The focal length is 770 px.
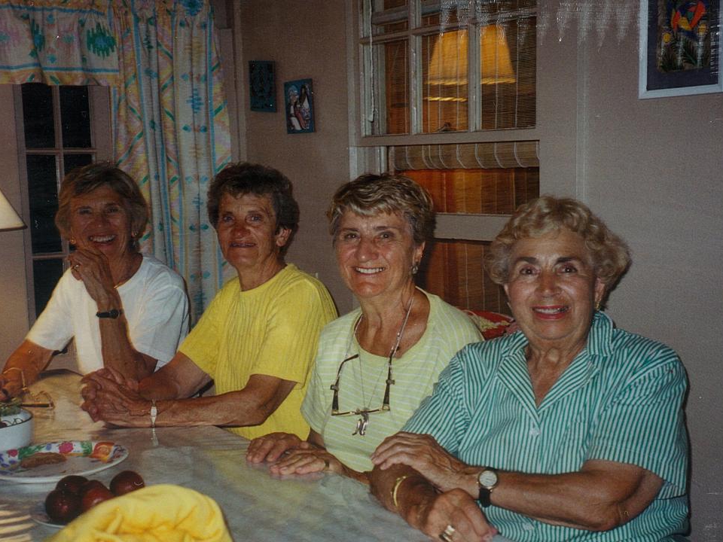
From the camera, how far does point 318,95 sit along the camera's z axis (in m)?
3.24

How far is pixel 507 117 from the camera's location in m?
2.51

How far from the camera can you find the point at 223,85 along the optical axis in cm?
364

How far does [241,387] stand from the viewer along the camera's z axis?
2312 mm

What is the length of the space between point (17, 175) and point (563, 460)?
2767mm

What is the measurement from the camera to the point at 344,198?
1919 millimetres

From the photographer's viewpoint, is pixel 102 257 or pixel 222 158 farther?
pixel 222 158

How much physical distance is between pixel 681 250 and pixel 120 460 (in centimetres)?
144

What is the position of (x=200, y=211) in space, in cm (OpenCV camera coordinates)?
(-76, -28, 364)

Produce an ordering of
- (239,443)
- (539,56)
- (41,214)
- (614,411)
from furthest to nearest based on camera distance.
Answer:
(41,214) → (539,56) → (239,443) → (614,411)

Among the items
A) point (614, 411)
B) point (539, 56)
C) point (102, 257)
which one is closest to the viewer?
point (614, 411)

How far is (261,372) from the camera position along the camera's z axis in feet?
6.96

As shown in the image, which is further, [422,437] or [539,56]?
[539,56]

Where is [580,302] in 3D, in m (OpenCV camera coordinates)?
(0.45, 0.07, 1.58)

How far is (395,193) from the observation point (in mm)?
1886

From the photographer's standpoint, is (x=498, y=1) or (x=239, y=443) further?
(x=498, y=1)

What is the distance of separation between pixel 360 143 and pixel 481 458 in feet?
5.83

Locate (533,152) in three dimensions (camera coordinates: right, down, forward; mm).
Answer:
(542, -373, 2425)

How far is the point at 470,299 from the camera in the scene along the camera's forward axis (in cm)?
280

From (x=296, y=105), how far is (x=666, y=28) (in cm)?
176

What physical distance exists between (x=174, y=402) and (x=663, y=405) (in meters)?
1.20

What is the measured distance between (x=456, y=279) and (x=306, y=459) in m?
1.40

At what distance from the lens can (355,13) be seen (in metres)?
3.00
